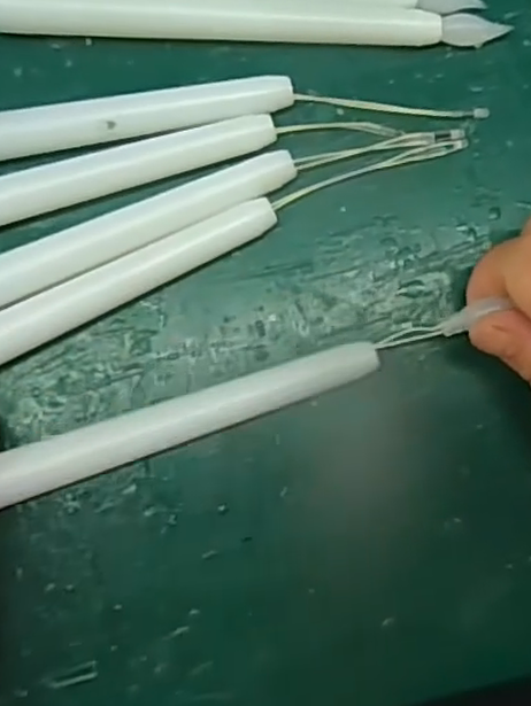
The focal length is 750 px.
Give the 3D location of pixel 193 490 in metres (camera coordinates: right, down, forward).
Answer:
(-0.021, 0.043, 0.259)

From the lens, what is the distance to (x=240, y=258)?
259 millimetres

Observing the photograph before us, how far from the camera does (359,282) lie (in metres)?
0.254

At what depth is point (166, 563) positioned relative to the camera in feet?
0.847

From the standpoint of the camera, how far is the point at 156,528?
0.851ft

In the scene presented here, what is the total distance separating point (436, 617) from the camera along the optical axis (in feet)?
0.826

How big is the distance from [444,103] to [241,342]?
110 millimetres

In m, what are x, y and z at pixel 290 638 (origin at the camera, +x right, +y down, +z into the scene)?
(0.010, 0.090, 0.254)

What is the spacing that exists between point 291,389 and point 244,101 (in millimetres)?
98

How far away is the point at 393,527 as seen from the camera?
0.837 feet

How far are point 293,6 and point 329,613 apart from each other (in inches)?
8.04

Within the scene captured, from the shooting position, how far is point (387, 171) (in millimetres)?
254

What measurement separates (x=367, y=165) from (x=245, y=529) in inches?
5.07

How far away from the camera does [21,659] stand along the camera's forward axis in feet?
0.850

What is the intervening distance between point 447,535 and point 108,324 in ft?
0.439

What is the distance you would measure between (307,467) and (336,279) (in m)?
0.064

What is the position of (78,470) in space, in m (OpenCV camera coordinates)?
(-0.056, 0.035, 0.252)

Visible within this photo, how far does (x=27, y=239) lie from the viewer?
0.262 meters
